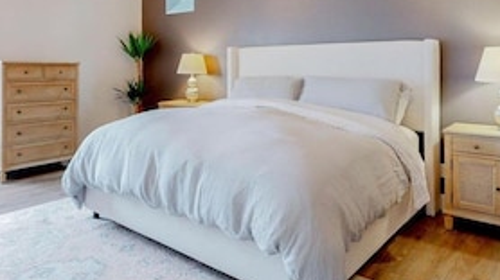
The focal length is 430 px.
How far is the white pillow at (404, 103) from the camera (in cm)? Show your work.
Endpoints: (409, 86), (397, 124)
True size ≈ 29.8 cm
Size in the image = sqrt((409 - 397)^2 + (124 - 86)^2) = 40 px
Depth = focal length * true size / size in the image = 430 * 29.8 / 40 = 320.4 cm
